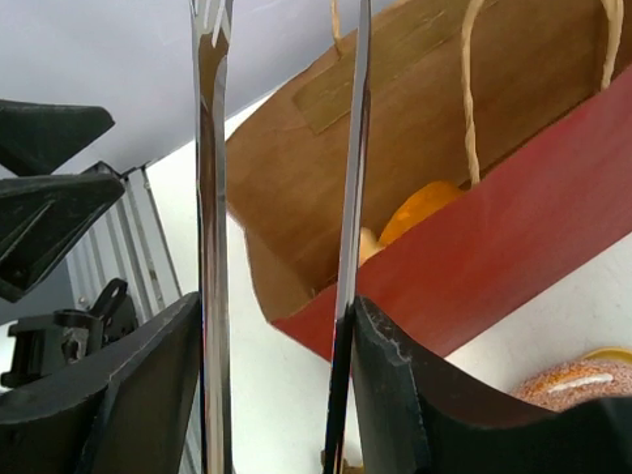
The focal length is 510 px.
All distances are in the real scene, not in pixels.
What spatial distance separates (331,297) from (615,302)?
1.056 ft

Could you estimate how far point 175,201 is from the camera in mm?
657

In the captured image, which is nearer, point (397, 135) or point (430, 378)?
point (430, 378)

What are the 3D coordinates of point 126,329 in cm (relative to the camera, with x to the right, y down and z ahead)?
(-22.5, 11.0, 59.5)

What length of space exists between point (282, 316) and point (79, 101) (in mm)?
488

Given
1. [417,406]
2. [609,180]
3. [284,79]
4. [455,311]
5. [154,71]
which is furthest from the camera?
[284,79]

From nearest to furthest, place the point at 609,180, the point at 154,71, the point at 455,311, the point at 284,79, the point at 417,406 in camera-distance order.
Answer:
the point at 417,406 < the point at 609,180 < the point at 455,311 < the point at 154,71 < the point at 284,79

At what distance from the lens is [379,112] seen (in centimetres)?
36.2

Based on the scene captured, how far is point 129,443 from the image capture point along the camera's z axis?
83mm

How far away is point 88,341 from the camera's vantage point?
0.472m

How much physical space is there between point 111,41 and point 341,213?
1.195ft

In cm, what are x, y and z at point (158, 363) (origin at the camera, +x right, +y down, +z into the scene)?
(-3.1, 2.5, 10.0)

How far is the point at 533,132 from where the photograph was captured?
1.583 ft

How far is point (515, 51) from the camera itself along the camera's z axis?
384mm

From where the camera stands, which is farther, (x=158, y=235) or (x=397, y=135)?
(x=158, y=235)

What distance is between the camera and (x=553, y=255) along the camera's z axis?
1.302 feet

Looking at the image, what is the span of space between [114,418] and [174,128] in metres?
0.680

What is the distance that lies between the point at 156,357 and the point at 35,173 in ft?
0.979

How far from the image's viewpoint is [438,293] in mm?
333

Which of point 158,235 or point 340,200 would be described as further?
point 158,235

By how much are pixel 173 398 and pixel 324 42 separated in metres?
0.655

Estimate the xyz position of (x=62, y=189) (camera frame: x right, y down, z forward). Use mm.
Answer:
(-130, -24, 257)

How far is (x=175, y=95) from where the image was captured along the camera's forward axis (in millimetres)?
669
